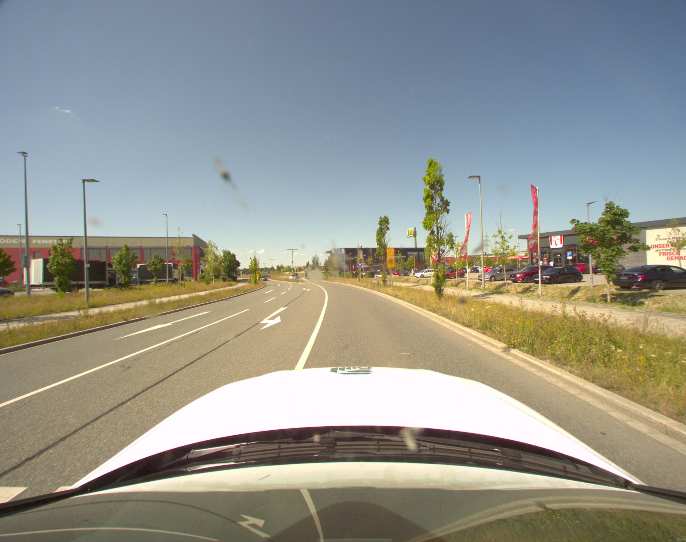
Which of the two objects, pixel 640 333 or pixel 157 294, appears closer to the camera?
pixel 640 333

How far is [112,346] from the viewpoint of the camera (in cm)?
612

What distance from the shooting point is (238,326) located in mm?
7550

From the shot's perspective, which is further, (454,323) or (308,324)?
(308,324)

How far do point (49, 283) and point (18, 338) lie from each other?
83.1 feet

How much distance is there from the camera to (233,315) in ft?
32.6

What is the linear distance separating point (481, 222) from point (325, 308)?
37.4 feet

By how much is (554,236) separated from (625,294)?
3207 centimetres

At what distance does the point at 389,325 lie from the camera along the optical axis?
732 centimetres

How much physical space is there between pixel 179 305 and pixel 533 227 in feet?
66.0

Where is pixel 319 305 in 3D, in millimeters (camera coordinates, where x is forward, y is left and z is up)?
(12159, 1348, -1681)

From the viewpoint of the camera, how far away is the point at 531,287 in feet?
71.0

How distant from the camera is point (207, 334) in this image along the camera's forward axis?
672 centimetres

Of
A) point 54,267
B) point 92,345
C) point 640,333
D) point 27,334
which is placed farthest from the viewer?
point 54,267

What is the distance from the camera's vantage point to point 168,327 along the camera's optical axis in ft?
27.1

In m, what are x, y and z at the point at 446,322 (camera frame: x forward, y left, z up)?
(7.45, -2.88, -1.51)

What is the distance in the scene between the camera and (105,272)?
28204mm

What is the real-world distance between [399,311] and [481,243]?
30.7 ft

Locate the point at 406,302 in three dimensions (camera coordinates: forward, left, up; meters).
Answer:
(12.23, -2.81, -1.54)

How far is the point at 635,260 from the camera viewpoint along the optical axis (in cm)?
3268

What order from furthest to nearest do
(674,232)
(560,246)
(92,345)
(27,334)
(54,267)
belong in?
(560,246) → (674,232) → (54,267) → (27,334) → (92,345)

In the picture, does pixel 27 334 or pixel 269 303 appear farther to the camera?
pixel 269 303

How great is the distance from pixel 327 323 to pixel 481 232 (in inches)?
500
